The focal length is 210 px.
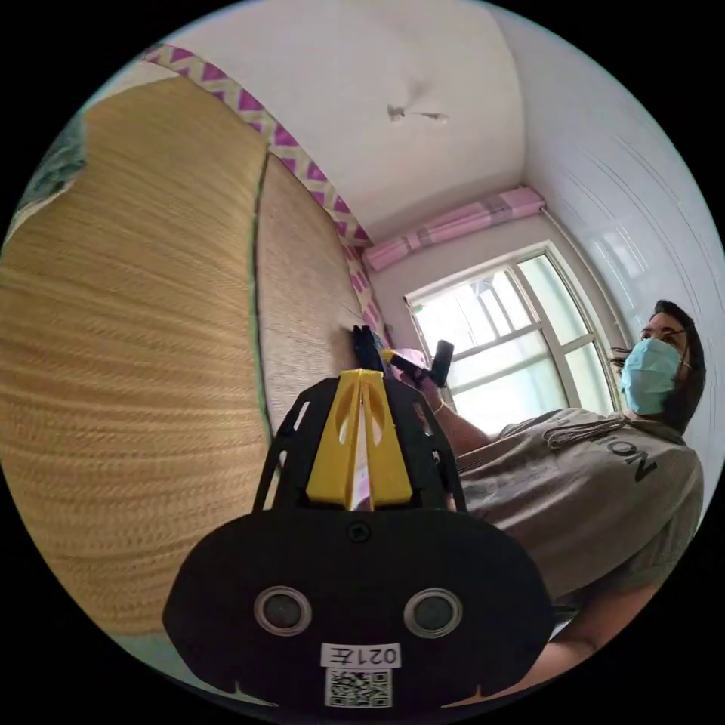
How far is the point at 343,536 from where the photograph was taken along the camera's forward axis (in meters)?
0.045

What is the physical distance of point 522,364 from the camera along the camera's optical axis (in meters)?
1.469

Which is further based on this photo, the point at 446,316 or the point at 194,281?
the point at 446,316

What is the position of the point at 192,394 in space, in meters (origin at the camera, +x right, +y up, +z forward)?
(-0.249, -0.038, 0.249)

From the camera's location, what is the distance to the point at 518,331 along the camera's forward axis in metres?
1.497

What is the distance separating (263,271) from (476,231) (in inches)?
75.62

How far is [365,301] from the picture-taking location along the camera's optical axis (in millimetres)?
1451

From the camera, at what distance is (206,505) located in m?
0.203

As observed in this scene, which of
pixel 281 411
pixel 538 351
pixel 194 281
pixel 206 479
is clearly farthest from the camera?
pixel 538 351

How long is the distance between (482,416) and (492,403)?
13.2 cm

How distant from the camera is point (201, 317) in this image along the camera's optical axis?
298 mm

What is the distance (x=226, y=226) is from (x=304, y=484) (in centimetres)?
61.2

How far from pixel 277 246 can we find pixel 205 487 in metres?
0.707

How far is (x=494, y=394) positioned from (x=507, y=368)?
244 mm

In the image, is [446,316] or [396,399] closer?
[396,399]

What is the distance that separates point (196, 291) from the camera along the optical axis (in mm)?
296

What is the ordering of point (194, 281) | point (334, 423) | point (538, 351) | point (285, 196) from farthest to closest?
point (538, 351) > point (285, 196) > point (194, 281) > point (334, 423)

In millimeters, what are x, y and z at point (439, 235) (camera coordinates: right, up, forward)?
(668, 1170, 1589)

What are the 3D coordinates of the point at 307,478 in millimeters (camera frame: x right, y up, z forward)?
(-19, -37, 66)

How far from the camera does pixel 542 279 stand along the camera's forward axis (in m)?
1.441

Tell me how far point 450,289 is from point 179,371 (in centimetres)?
193.3

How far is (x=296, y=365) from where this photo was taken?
52.6 centimetres

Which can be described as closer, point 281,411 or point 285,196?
point 281,411
